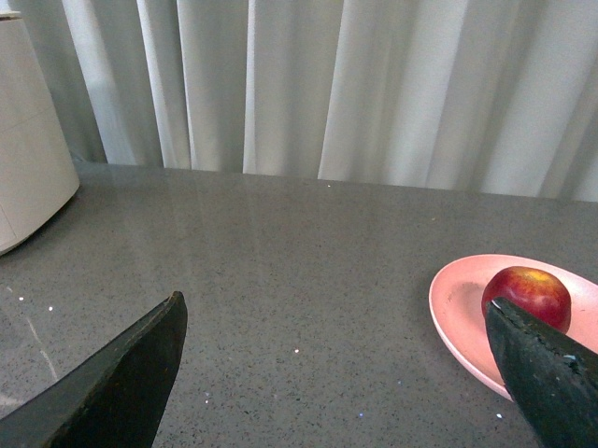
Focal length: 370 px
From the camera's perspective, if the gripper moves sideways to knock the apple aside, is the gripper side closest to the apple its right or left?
right

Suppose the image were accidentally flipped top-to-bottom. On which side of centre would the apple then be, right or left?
right

